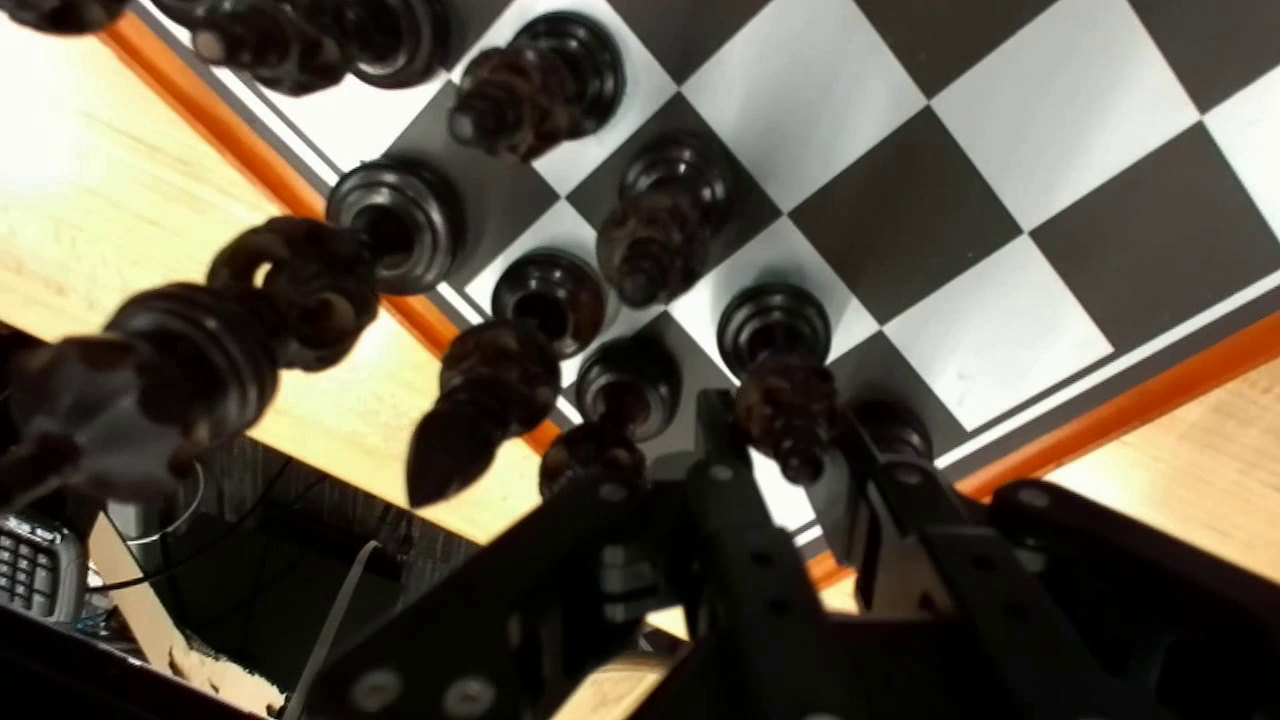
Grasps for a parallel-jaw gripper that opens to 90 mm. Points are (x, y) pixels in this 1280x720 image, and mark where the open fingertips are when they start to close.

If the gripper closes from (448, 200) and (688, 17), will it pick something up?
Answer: Yes

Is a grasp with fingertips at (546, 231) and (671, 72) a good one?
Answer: No

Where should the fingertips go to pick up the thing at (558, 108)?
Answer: [[477, 161], [603, 10]]

